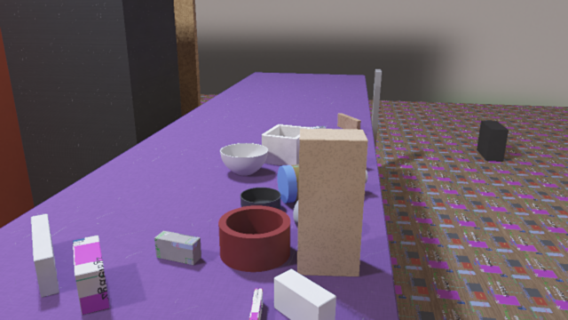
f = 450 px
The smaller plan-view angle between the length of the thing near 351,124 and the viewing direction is 25 deg.
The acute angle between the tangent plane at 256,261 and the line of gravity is 0 deg.
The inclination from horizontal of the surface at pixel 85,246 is 0 deg.
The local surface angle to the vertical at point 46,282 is 0 deg.
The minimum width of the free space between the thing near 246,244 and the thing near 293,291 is 6 cm.
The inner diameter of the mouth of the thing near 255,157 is 9 cm.
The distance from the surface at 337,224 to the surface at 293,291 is 11 cm.
